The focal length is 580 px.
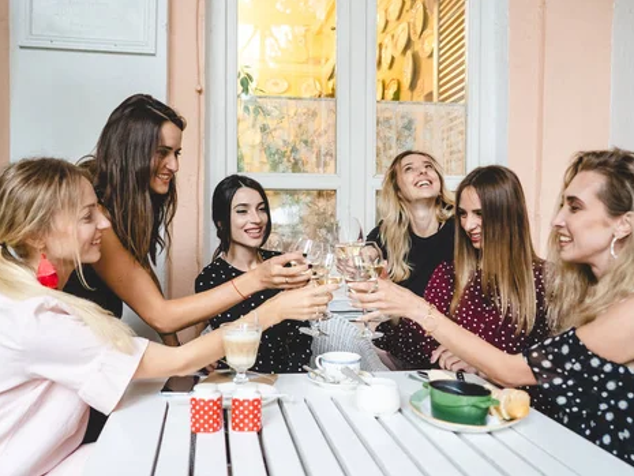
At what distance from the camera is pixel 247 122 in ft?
9.66

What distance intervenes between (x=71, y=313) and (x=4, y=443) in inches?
12.2

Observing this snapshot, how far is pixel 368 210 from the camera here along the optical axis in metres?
3.11

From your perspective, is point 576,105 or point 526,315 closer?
point 526,315

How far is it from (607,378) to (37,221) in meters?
1.39

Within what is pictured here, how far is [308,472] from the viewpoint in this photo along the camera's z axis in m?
1.00

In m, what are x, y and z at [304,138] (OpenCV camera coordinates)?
(-0.06, -0.52, 3.03)

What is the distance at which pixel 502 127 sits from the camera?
10.2 ft

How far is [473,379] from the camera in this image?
63.0 inches

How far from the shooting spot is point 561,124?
121 inches

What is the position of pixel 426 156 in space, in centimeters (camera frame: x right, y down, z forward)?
(52, -39, 278)

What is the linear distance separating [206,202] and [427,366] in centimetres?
131

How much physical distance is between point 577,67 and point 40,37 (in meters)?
2.64

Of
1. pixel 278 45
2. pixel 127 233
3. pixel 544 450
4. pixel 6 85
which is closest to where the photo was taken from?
pixel 544 450

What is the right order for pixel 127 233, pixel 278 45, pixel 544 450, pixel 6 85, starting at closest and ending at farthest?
1. pixel 544 450
2. pixel 127 233
3. pixel 6 85
4. pixel 278 45

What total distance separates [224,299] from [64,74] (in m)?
1.34

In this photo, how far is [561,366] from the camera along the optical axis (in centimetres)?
140

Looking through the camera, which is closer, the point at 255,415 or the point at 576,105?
the point at 255,415

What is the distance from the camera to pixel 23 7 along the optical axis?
96.5 inches

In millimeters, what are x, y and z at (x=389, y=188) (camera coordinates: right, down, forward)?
(346, -235, 2776)

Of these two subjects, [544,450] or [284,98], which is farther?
[284,98]

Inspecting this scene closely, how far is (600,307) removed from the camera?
56.3 inches

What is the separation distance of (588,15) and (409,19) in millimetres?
942
